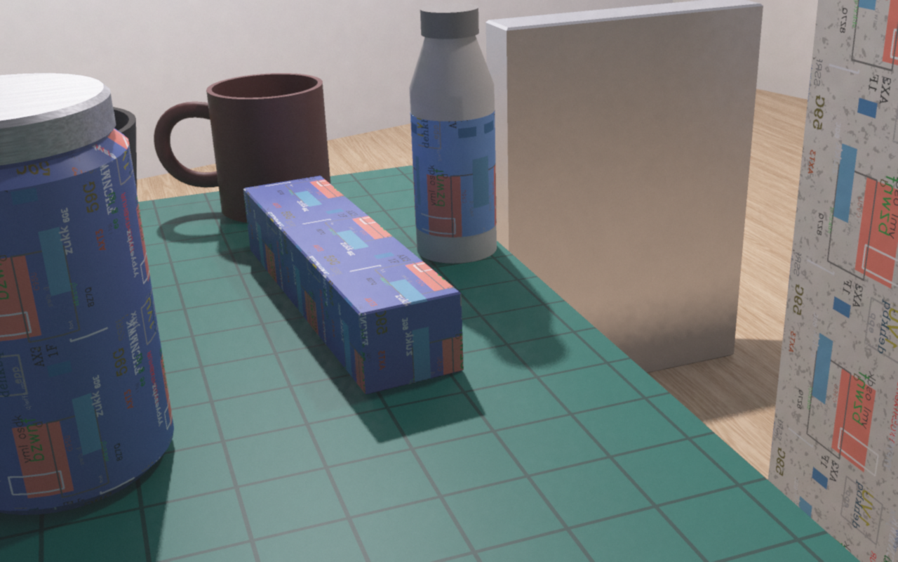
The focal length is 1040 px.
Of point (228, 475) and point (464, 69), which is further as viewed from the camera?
point (464, 69)

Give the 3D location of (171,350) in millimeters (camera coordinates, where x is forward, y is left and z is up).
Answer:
(478, 127, -32)

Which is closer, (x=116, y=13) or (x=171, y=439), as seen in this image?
(x=171, y=439)

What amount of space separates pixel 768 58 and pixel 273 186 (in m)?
3.78

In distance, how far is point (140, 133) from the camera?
10.594 feet

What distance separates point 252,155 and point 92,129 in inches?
11.09

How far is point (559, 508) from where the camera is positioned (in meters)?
0.36

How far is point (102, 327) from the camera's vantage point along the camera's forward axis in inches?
13.66

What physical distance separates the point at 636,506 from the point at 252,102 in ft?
1.16

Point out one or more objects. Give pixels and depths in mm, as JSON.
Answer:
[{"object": "box", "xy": [356, 284], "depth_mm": 446}]

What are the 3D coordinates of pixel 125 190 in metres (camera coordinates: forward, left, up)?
(0.350, 0.108, 0.030)

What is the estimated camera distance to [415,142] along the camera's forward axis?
0.55 meters

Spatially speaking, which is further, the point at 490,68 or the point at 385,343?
the point at 490,68

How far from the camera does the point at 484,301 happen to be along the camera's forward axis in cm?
51.7

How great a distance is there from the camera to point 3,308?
1.073ft

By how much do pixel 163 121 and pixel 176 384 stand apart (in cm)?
24.1

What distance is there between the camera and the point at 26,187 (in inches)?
12.48

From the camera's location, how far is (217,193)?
27.09 inches
